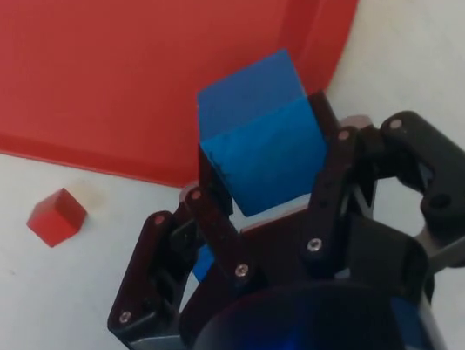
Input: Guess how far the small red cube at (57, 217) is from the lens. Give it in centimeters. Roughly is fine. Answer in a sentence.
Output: The distance between the lens and the small red cube at (57, 217) is 40 centimeters.
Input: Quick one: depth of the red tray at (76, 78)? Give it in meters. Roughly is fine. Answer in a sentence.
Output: The camera is separated from the red tray at (76, 78) by 0.36 meters.
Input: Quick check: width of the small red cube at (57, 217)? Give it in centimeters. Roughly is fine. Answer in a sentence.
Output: Edge to edge, the small red cube at (57, 217) spans 4 centimeters.
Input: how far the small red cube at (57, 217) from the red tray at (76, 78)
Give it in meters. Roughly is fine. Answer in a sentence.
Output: The distance from the small red cube at (57, 217) to the red tray at (76, 78) is 0.11 meters.
